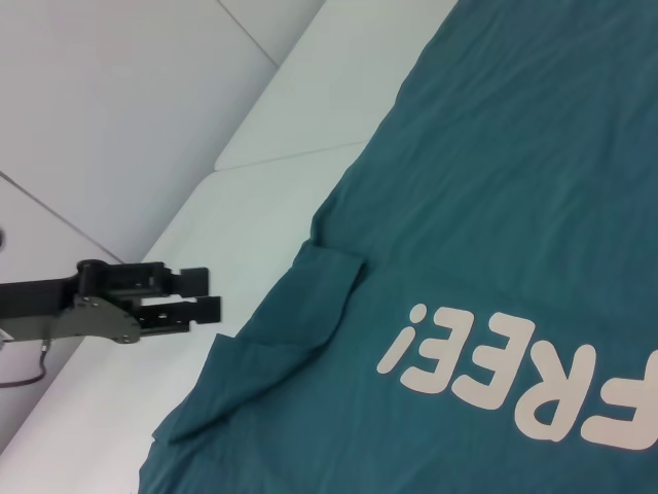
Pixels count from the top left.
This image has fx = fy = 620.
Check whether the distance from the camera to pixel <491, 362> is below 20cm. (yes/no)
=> No.
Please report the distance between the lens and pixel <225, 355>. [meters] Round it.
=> 0.52m.
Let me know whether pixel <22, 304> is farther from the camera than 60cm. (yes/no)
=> No.
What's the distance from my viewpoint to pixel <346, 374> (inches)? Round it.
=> 16in.
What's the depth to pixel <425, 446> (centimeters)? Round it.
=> 33cm.
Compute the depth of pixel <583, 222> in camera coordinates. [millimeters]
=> 357mm.
